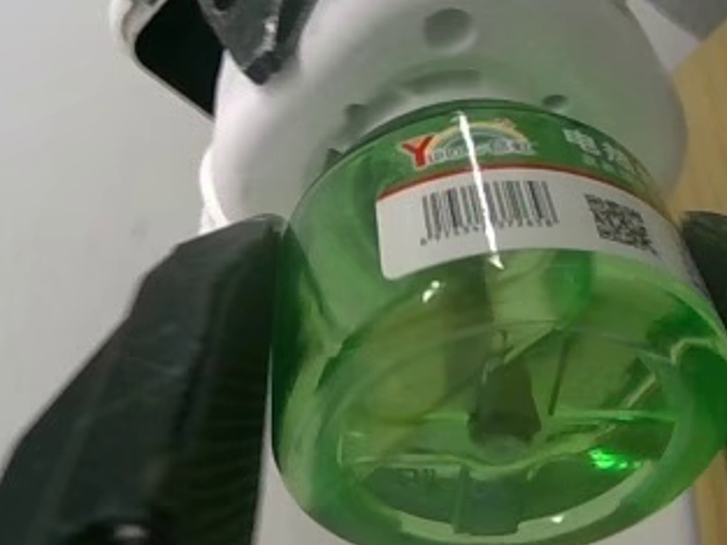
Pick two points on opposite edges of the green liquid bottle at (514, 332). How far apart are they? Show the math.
Physical size: about 3.9 cm
Endpoints: (277, 332), (723, 332)
Size in pixels = 723 - 277 = 446 px
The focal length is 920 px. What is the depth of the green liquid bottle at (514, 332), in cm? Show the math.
Depth = focal length * physical size / size in pixels = 920 * 3.9 / 446 = 8.0 cm
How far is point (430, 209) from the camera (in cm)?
8.5
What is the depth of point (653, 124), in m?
0.117
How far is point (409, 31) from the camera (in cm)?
10.1
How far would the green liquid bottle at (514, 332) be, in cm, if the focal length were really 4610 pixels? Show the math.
Depth = focal length * physical size / size in pixels = 4610 * 3.9 / 446 = 40.3 cm
